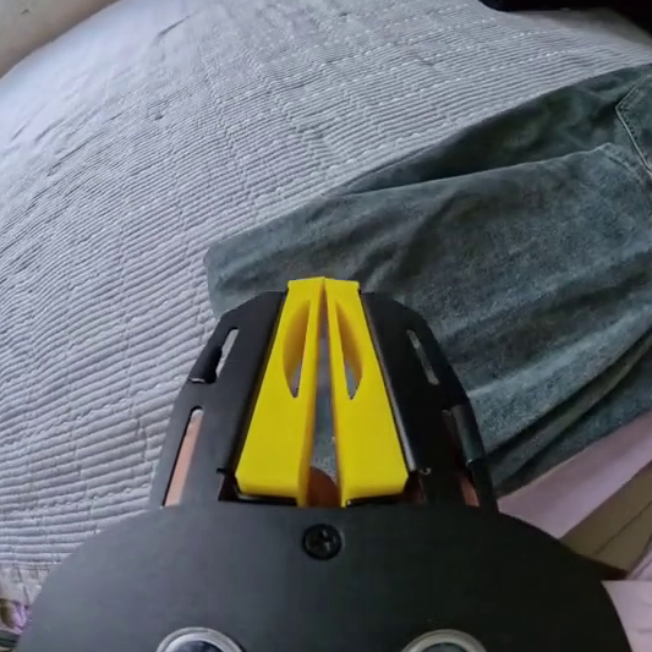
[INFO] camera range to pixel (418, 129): 32 centimetres
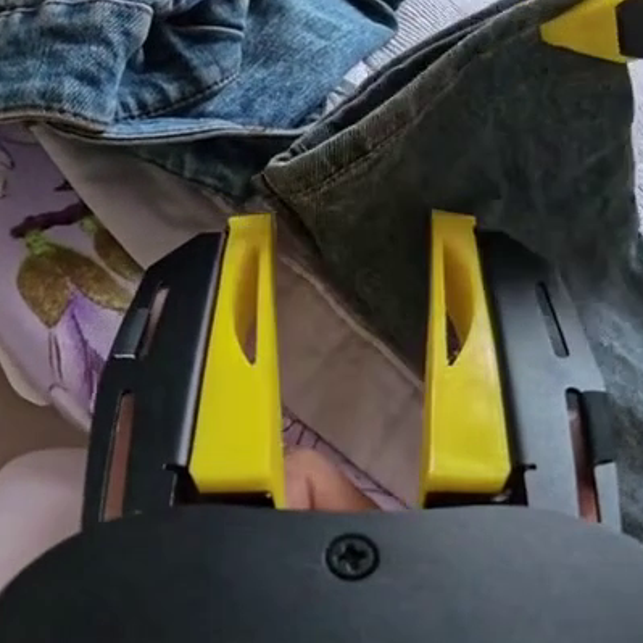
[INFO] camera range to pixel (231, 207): 24 centimetres
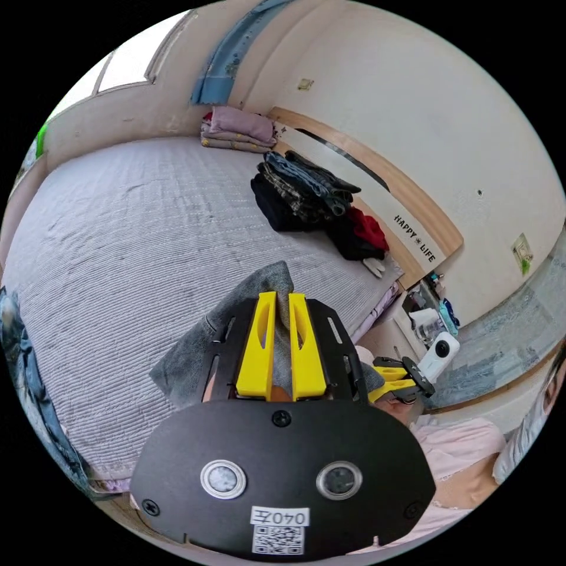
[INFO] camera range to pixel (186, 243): 53 centimetres
